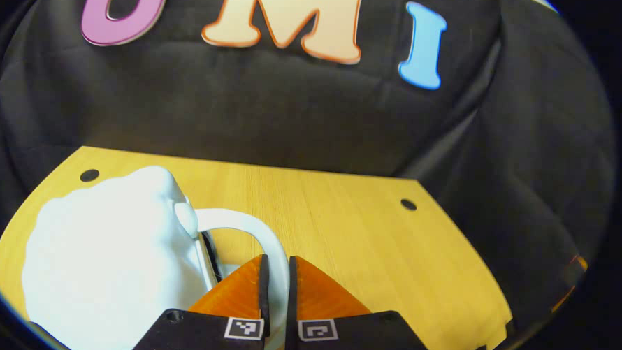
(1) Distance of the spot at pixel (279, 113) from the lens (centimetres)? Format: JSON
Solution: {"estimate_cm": 47.9}
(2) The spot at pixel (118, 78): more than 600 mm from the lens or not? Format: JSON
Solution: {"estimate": false}
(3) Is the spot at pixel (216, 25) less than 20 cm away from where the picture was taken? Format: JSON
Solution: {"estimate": false}
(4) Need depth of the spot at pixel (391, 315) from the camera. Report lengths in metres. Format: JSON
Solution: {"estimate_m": 0.069}
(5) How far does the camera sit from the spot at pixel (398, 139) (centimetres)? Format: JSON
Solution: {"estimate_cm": 60.3}
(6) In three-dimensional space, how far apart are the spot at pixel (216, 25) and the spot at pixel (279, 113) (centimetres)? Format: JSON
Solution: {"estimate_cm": 26.4}
